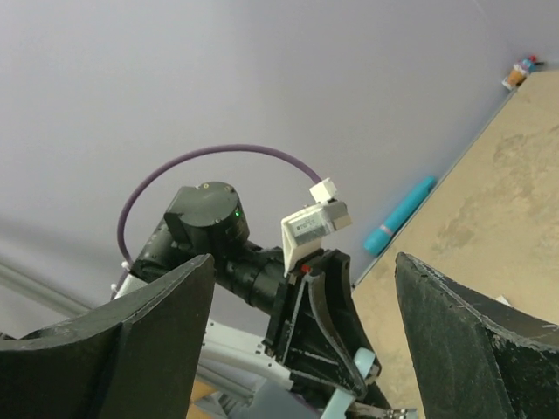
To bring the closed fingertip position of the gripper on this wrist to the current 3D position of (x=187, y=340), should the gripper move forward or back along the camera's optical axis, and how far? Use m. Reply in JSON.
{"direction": "back", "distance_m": 0.031}

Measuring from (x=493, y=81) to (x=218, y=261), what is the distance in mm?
824

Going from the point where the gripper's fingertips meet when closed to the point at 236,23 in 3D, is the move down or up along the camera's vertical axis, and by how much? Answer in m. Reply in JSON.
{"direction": "up", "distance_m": 0.382}

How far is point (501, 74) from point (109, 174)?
0.895 m

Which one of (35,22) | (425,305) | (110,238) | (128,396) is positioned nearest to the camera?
(128,396)

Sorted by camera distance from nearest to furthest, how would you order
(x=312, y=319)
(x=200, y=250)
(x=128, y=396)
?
(x=128, y=396)
(x=312, y=319)
(x=200, y=250)

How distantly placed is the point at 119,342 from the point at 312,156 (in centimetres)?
77.0

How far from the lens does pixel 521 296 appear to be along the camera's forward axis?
52.2cm

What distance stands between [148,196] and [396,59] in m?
0.595

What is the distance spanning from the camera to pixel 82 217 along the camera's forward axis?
77.2 centimetres

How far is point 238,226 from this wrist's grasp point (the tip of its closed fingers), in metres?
0.209

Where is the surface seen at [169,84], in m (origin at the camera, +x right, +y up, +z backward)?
(-0.207, 0.238, -0.736)

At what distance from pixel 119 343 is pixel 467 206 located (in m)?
0.759

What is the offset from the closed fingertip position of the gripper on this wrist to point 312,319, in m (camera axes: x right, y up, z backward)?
(0.021, -0.068, -0.184)

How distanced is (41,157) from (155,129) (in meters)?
0.209

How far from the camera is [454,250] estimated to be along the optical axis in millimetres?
679

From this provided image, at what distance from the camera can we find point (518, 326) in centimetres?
7.4

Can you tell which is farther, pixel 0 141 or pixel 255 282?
pixel 0 141

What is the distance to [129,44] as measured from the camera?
0.706 metres

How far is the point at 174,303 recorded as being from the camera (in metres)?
0.106

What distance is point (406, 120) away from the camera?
84.5 centimetres

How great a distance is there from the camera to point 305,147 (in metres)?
0.819

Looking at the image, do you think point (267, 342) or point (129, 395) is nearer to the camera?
point (129, 395)

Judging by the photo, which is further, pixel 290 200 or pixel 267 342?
pixel 290 200

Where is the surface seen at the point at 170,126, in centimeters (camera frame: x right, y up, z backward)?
(-21.1, 16.2, -75.7)

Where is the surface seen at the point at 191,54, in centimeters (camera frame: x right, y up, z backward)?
(-16.4, 29.2, -73.0)

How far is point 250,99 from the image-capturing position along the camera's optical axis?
77.2 centimetres
